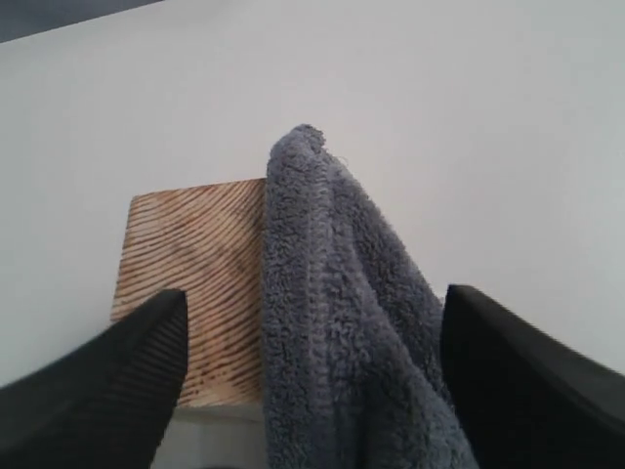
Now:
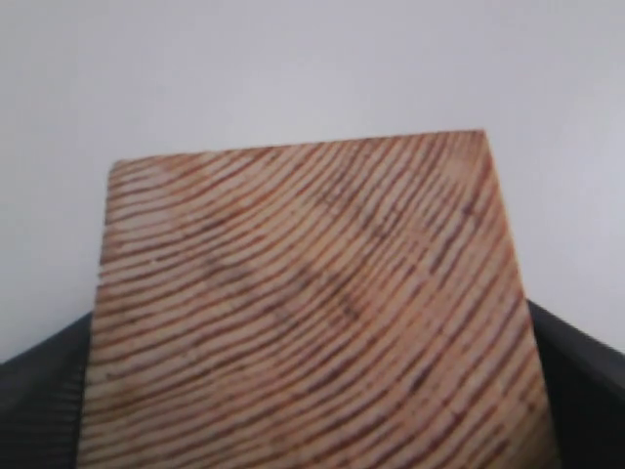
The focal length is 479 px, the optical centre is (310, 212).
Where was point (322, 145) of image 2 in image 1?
[238, 183]
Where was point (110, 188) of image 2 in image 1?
[131, 209]
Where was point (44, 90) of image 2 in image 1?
[113, 159]
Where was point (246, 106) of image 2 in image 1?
[248, 161]
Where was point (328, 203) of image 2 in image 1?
[237, 213]
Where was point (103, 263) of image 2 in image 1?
[124, 248]
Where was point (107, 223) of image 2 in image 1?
[127, 227]
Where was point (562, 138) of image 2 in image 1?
[476, 168]
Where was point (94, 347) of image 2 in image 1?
[117, 289]
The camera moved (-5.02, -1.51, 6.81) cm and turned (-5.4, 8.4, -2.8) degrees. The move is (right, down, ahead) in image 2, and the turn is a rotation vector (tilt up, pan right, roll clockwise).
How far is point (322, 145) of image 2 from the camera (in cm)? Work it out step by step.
Match in image 1: (238, 183)
Lens distortion: small
Corrected for the turn = (238, 183) rotated by (5.4, -8.4, 2.8) degrees = (166, 130)
Shift in x = 166 - 322 = -156 px
Pixels from centre = 166 - 310 = -144 px
Depth = (focal length * move right - pixels from centre * move ahead) / shift = (479 * (-5.02) - (-144) * 6.81) / (-156) = (-2404.58 - (-980.64)) / (-156) = -1423.94 / (-156) = 9.1 cm
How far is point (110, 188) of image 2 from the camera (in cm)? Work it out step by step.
Match in image 1: (131, 209)
Lens distortion: small
Corrected for the turn = (131, 209) rotated by (5.4, -8.4, 2.8) degrees = (46, 151)
Shift in x = 46 - 110 = -64 px
Pixels from centre = 46 - 310 = -264 px
Depth = (focal length * move right - pixels from centre * move ahead) / shift = (479 * (-5.02) - (-264) * 6.81) / (-64) = (-2404.58 - (-1797.84)) / (-64) = -606.74 / (-64) = 9.5 cm
